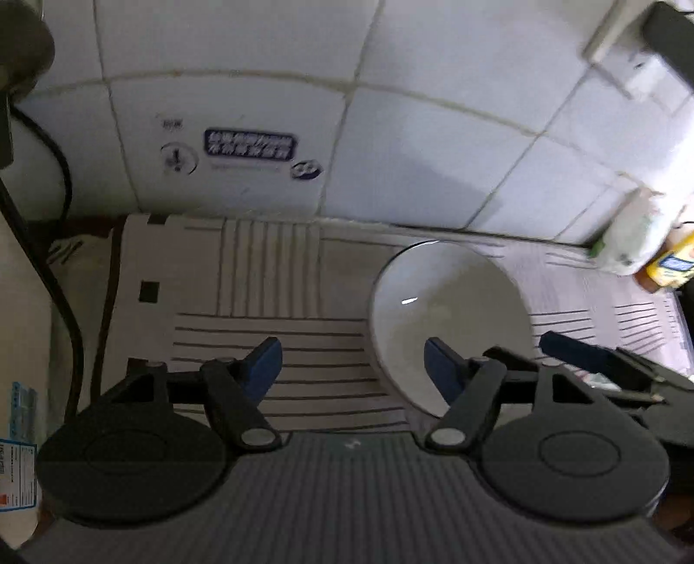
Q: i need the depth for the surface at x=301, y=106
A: 6.5 inches
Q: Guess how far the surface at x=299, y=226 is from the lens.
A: 10.1 inches
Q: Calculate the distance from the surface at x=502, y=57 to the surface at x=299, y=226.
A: 7.6 inches
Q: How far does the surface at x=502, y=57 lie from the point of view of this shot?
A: 5.6 inches
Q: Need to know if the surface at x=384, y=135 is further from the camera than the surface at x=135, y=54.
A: yes
